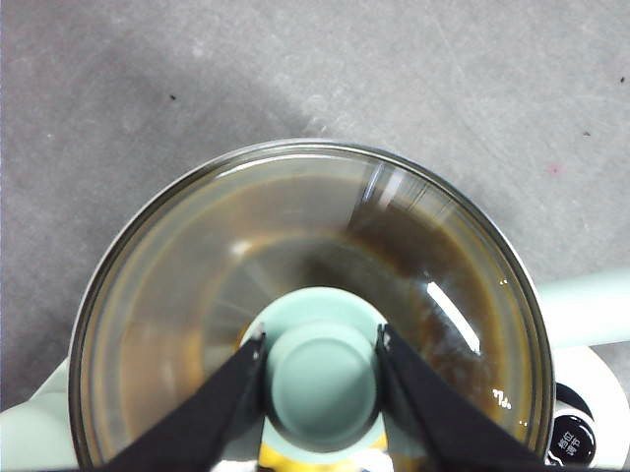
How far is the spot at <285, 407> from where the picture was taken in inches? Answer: Roughly 4.1 inches.
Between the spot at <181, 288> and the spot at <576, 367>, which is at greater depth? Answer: The spot at <576, 367>.
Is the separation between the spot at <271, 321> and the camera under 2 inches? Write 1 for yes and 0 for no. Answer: 0
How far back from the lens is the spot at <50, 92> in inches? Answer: Roughly 12.4 inches.
